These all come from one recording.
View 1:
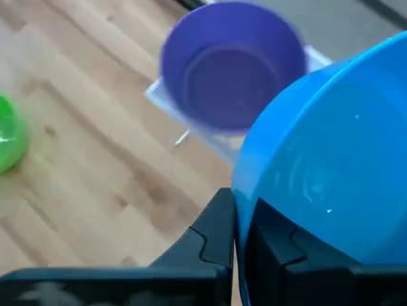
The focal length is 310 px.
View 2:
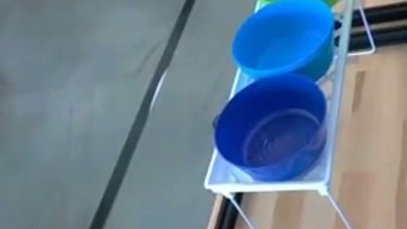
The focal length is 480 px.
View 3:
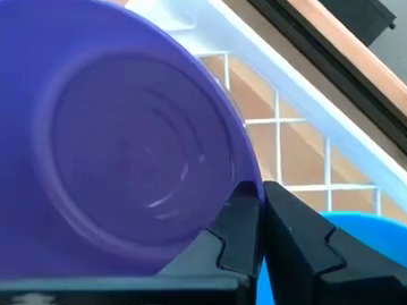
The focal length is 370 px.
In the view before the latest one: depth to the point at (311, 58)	509 mm
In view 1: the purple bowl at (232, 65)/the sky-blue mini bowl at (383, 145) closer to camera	The sky-blue mini bowl
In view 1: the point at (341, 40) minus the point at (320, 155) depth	1280 mm
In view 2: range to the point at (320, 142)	461 mm
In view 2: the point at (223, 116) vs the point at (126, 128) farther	The point at (126, 128)
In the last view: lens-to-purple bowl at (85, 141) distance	157 mm
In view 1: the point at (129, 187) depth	411 mm
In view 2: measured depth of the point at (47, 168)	2421 mm
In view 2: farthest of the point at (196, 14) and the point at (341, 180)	The point at (196, 14)
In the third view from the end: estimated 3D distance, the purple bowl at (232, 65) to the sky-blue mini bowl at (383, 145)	181 mm
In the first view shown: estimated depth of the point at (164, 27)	478 mm
